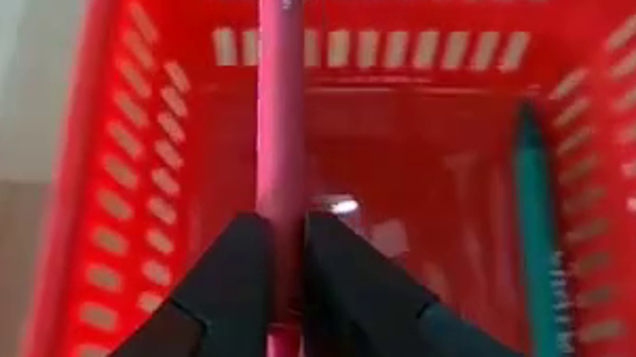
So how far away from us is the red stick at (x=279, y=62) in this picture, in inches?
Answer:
Roughly 4.1in from the viewpoint.
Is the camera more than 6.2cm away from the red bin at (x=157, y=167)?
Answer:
yes
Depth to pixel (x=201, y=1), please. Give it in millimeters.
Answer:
Looks like 155mm.
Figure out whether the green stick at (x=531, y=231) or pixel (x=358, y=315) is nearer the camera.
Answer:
Going with pixel (x=358, y=315).
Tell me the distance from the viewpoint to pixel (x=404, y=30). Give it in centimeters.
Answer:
Approximately 16.4cm.
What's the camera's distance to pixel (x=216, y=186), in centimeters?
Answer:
Somewhere near 17.1cm.
